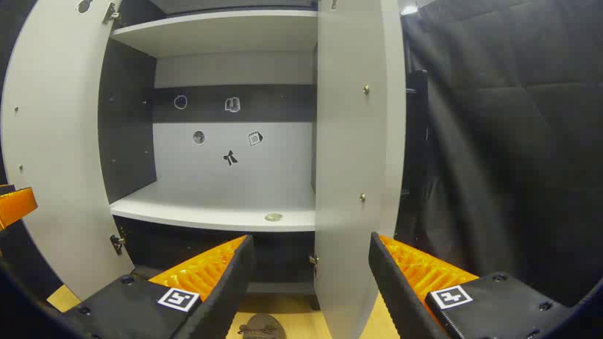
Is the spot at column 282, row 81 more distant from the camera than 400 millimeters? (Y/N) Y.
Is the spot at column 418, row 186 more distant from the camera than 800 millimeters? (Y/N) Y.
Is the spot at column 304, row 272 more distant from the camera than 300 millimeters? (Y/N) Y.
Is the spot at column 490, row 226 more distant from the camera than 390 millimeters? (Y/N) Y.
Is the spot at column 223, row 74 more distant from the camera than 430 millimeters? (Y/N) Y.
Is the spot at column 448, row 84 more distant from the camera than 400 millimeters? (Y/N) Y.
